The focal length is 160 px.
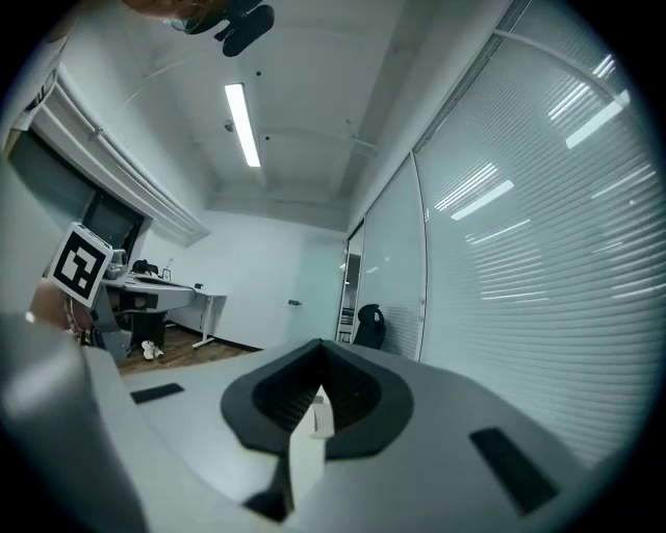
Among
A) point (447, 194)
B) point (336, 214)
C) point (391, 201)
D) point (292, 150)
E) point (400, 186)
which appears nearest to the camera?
point (447, 194)

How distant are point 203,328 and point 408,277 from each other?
3296mm

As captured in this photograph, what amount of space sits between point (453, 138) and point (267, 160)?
3.011m

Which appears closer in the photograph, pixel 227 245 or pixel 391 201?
pixel 391 201

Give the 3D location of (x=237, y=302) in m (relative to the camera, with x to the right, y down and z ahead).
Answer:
(-1.641, 0.672, 2.559)

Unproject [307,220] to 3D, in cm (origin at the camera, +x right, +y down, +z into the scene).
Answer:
(-43.9, -92.1, 312.5)

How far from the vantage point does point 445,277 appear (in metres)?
0.685

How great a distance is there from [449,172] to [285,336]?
295.4 cm

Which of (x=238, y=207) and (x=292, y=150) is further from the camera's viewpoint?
(x=238, y=207)

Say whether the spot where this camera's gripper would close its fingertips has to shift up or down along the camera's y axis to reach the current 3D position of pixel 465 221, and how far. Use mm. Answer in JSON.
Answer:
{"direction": "up", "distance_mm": 264}

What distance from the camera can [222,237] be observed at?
2770 mm

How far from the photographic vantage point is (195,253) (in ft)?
8.556

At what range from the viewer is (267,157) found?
8.274 ft

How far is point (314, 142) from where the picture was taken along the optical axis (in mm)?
2170

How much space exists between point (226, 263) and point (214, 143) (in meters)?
2.277

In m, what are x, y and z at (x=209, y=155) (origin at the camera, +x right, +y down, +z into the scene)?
(-2.347, -2.158, 2.264)

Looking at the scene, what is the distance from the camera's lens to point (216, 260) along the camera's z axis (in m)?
2.657

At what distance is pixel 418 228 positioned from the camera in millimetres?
965

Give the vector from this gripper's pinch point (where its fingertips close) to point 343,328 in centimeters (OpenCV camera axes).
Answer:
(29.0, 114.9, 273.9)

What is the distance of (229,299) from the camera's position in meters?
2.546

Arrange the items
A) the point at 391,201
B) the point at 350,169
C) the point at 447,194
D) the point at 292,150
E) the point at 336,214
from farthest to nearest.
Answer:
the point at 336,214, the point at 350,169, the point at 292,150, the point at 391,201, the point at 447,194

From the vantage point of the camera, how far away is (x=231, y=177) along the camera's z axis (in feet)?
9.449

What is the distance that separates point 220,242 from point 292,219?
1.546 metres

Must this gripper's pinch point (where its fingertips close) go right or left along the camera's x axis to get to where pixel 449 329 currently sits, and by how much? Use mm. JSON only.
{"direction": "right", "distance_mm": 562}

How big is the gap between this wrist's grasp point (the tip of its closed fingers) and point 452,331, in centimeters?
77.5

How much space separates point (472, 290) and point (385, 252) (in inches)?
36.67
